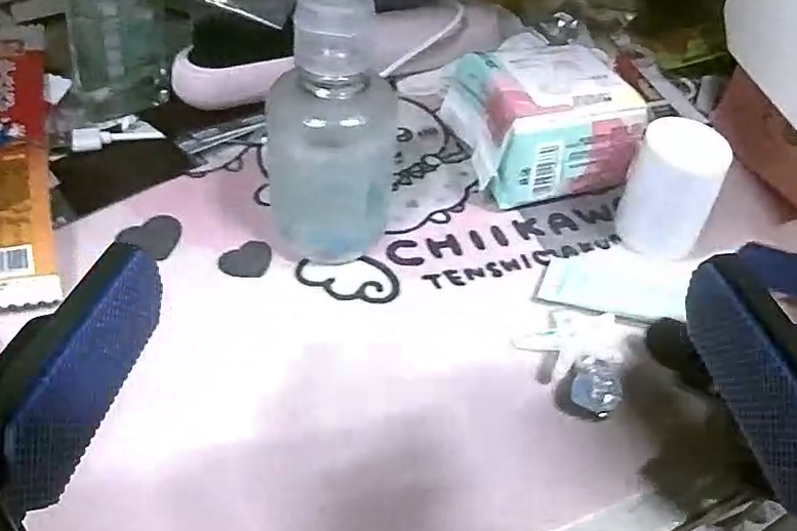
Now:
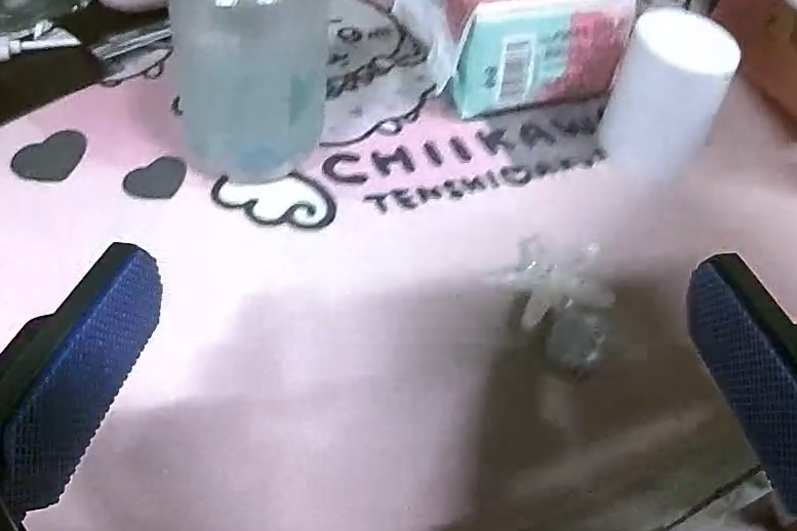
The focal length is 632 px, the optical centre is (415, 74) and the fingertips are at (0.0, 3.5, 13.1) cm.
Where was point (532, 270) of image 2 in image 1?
[559, 334]
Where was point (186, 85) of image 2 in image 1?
[275, 184]
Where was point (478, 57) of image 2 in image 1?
[515, 161]
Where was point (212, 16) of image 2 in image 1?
[303, 134]
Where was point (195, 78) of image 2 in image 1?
[286, 180]
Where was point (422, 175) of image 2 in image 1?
[468, 258]
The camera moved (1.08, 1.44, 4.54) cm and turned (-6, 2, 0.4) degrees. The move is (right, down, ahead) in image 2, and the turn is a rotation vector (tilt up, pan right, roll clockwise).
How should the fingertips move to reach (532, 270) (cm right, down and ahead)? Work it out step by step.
In image 1: (559, 334)
Lens distortion: too large to triangulate
Estimated depth ~ 18.4 cm
Right of the camera ~ 3.6 cm
Down from the camera ~ 6.0 cm
From the fingertips = (right, down, depth) - fingertips = (3.6, 6.0, 18.4) - (0.0, 3.5, 13.1) = (3.6, 2.5, 5.3) cm
Would closing now pinch that exact spot? no
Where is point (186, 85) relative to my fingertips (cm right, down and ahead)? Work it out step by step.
In image 1: (275, 184)
Lens distortion: too large to triangulate
Estimated depth ~ 18.0 cm
Right of the camera ~ -6.9 cm
Down from the camera ~ 0.3 cm
From the fingertips = (right, down, depth) - fingertips = (-6.9, 0.3, 18.0) - (0.0, 3.5, 13.1) = (-6.9, -3.2, 4.9) cm
Would closing now pinch that exact spot? no
